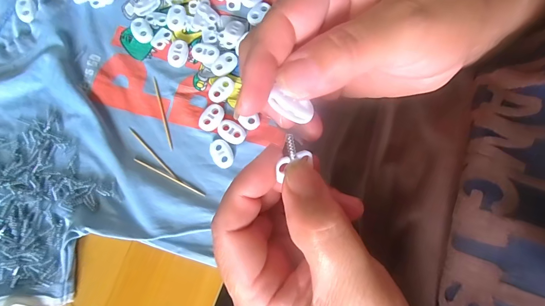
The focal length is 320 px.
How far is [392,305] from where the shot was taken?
126 mm

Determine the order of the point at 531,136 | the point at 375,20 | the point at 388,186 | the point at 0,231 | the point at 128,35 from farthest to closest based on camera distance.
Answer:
1. the point at 128,35
2. the point at 0,231
3. the point at 388,186
4. the point at 531,136
5. the point at 375,20

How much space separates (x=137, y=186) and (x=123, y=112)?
0.206 feet

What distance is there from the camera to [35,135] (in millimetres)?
247

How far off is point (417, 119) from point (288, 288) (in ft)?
0.440

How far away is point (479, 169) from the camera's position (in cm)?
15.2

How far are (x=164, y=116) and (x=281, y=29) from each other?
15.4 cm

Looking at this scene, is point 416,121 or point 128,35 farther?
point 128,35

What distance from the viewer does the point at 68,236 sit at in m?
0.221

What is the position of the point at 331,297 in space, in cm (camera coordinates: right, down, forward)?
(2.3, 5.6, 12.4)

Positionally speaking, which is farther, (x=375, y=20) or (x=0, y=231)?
(x=0, y=231)

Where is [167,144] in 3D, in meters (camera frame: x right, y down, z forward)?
(-0.081, -0.007, 0.247)

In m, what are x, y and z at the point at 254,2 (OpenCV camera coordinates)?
(-0.015, -0.125, 0.266)

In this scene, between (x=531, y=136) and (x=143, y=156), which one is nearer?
(x=531, y=136)

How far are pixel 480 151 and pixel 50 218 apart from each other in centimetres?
28.0

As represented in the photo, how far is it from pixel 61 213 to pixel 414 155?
0.248 m

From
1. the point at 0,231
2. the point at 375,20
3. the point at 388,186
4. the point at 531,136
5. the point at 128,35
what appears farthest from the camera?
the point at 128,35

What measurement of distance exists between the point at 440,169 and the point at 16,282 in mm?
286

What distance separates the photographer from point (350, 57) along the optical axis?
0.409 ft

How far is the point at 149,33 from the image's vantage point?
26.2cm

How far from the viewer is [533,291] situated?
126 mm

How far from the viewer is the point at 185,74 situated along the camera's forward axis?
0.844ft

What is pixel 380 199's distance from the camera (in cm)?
18.6
